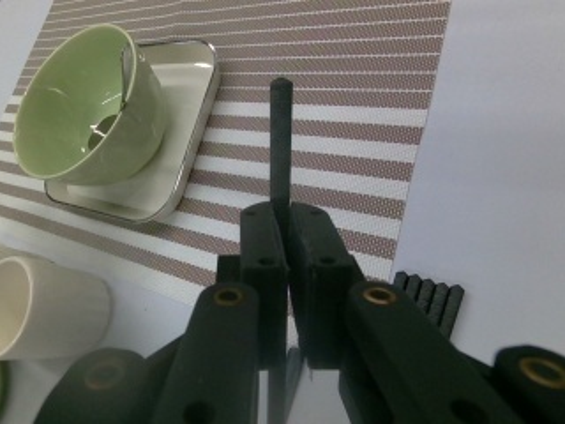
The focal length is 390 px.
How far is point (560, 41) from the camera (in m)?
0.201
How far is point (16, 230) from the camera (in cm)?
36.4
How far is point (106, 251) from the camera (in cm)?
30.3
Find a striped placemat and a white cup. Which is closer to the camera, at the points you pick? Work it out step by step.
Striped placemat: pixel (355, 48), depth ≈ 25.5 cm
White cup: pixel (39, 311), depth ≈ 22.9 cm
Depths: 22.9 < 25.5
Answer: white cup
